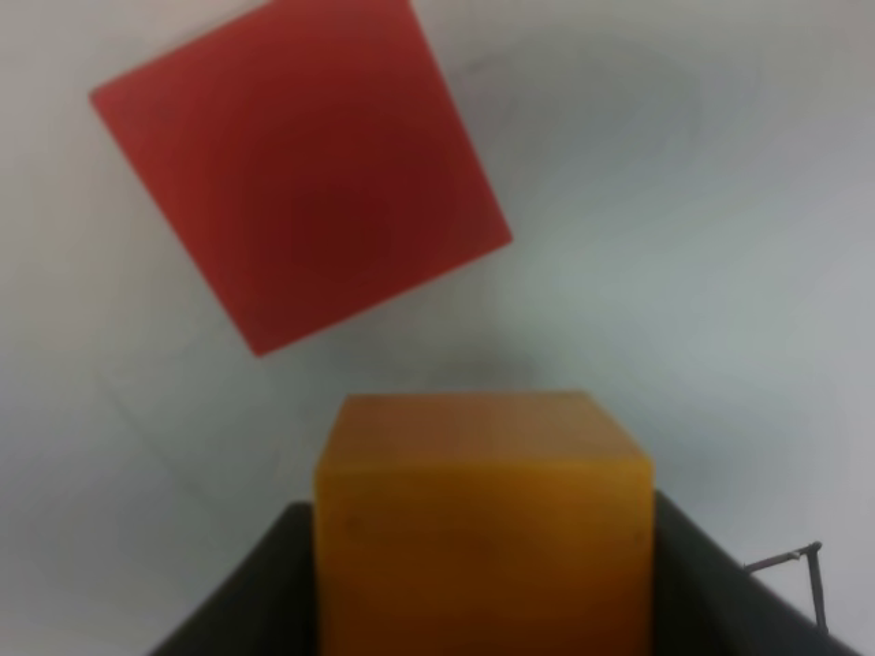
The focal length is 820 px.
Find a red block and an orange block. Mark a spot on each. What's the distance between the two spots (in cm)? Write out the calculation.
Red block: pixel (294, 186), depth ≈ 10.7 cm
Orange block: pixel (481, 514), depth ≈ 10.1 cm
Offset in the image plane ≈ 4.8 cm
Depth offset = 10.7 − 10.1 = 0.6 cm
Straight-line distance = √(offset in the image plane² + depth offset²) = √(4.8² + 0.6²) = 4.8 cm
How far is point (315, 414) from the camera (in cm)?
16.8
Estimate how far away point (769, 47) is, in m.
0.146
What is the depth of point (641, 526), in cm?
10.3
